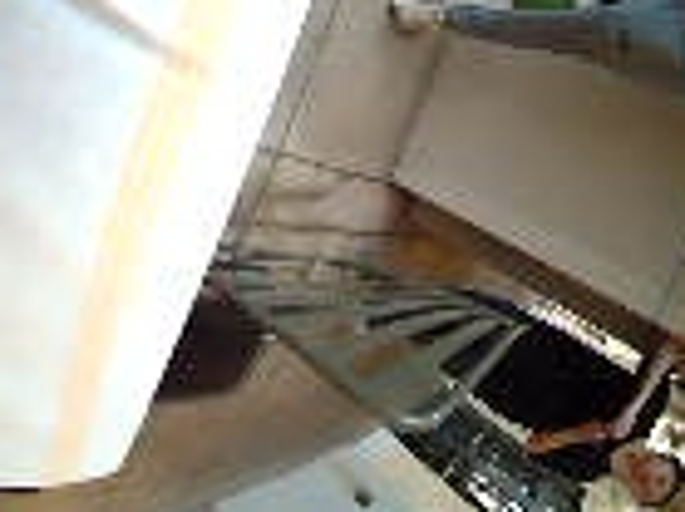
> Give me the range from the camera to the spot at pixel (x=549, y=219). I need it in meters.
1.3 m
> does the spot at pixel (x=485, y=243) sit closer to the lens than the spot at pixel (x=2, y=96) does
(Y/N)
N
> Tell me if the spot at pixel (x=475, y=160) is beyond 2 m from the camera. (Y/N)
N
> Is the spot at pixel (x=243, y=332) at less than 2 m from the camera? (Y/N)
Y
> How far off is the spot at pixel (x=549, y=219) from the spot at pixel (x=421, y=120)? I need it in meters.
0.7 m
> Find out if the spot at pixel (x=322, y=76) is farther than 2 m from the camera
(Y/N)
N
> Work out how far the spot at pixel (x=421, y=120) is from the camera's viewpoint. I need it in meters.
1.6 m
